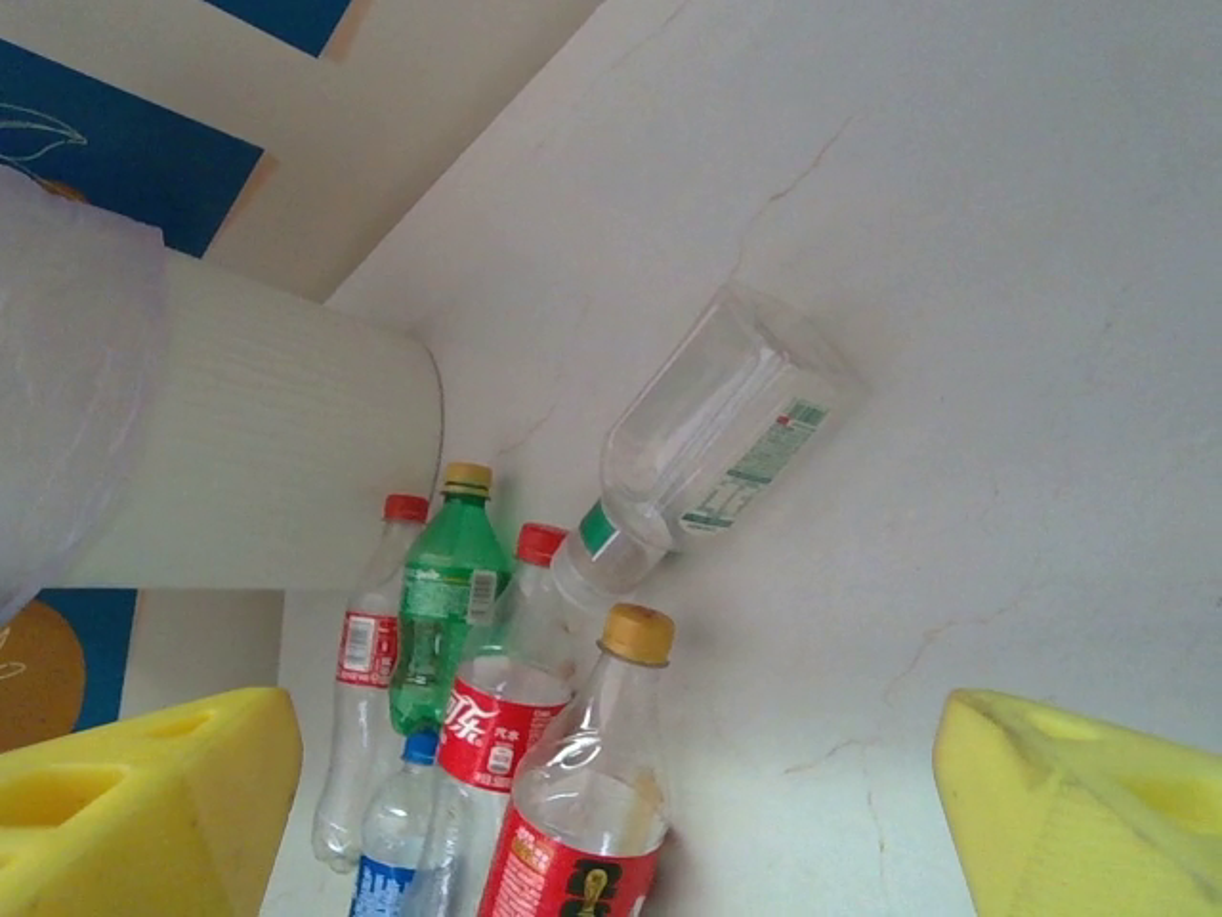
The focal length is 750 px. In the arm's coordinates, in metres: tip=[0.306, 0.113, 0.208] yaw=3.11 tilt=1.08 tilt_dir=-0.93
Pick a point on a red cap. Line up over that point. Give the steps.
Red cap: at (541, 539)
Going straight down, the gripper lands at: (1123, 706)
Offset right in the image ≈ -0.234 m
Offset up in the image ≈ 0.076 m
Image right, in the arm's axes = (cos(yaw), sin(yaw)) = (cos(3.11), sin(3.11)) = (-1.000, 0.032)
Image up, in the arm's axes = (-sin(yaw), cos(yaw)) = (-0.032, -1.000)
Move = offset right · image right + offset up · image up = -0.234 · (-1.000, 0.032) + 0.076 · (-0.032, -1.000) = (0.232, -0.083) m
New position = tip + move = (0.306, 0.113) + (0.232, -0.083) = (0.538, 0.030) m
Length of the move = √(0.232² + (-0.083)²) = 0.246 m
Lined up before the move (within 0.02 m)? 0.246 ≥ 0.02, so no
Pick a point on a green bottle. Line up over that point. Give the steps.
Green bottle: at (455, 574)
Going straight down, the gripper lands at: (1123, 706)
Offset right in the image ≈ -0.313 m
Offset up in the image ≈ 0.066 m
Image right, in the arm's axes = (cos(yaw), sin(yaw)) = (cos(3.11), sin(3.11)) = (-1.000, 0.032)
Image up, in the arm's axes = (-sin(yaw), cos(yaw)) = (-0.032, -1.000)
Move = offset right · image right + offset up · image up = -0.313 · (-1.000, 0.032) + 0.066 · (-0.032, -1.000) = (0.311, -0.076) m
New position = tip + move = (0.306, 0.113) + (0.311, -0.076) = (0.617, 0.037) m
Length of the move = √(0.311² + (-0.076)²) = 0.320 m
Lined up before the move (within 0.02 m)? 0.320 ≥ 0.02, so no
